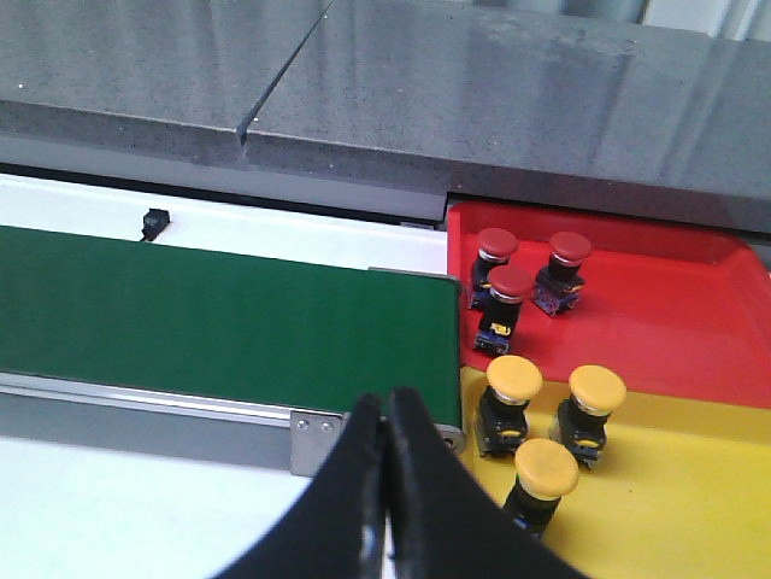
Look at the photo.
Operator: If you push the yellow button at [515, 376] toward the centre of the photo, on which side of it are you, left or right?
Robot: right
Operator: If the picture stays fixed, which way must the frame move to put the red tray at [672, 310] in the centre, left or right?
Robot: right
